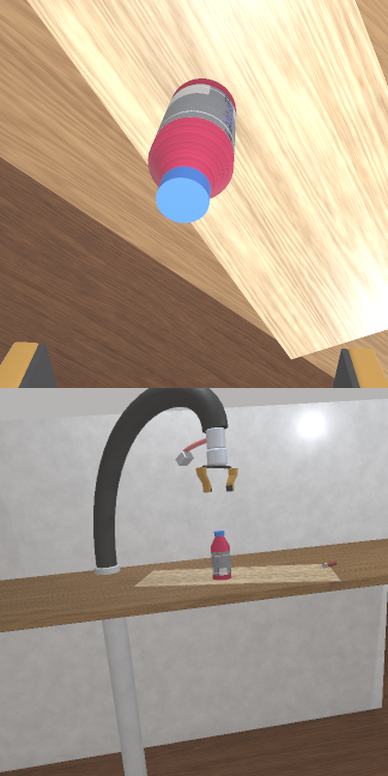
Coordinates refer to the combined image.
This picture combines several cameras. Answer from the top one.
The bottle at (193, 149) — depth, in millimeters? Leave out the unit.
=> 253
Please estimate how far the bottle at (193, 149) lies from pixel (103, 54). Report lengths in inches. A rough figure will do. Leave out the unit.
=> 6
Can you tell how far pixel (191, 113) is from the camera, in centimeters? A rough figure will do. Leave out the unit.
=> 28
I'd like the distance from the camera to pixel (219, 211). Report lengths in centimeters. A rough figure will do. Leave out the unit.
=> 41
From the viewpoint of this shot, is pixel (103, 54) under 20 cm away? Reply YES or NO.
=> NO
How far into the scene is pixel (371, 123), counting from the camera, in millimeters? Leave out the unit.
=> 348
